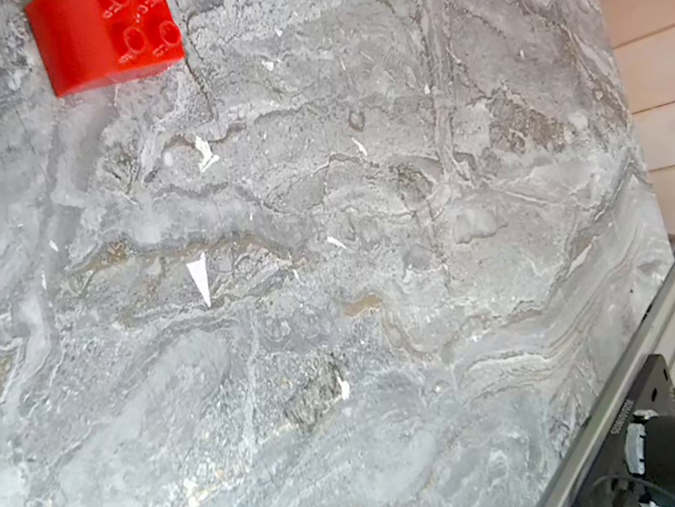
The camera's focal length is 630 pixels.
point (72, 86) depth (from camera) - 0.207 meters
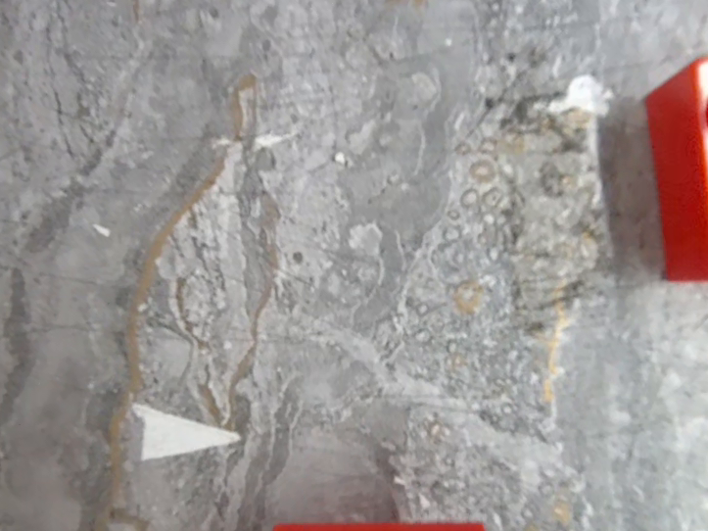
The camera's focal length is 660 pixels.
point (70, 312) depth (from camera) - 0.122 meters
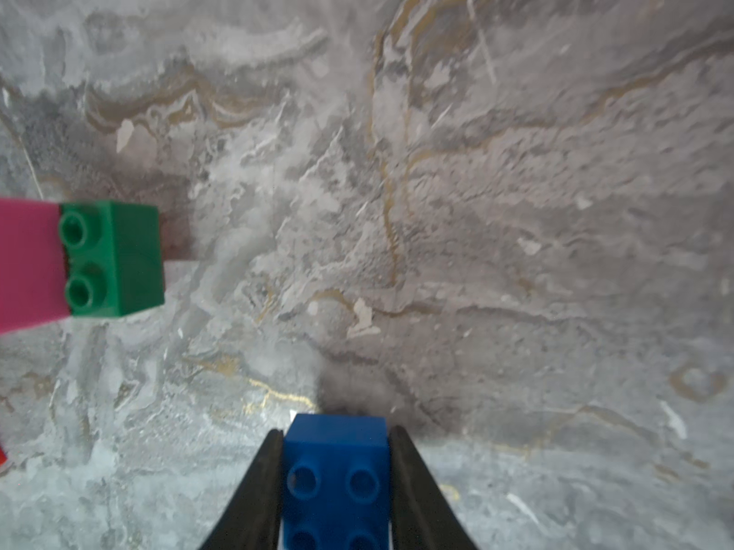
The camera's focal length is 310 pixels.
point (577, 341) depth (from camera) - 0.110 meters
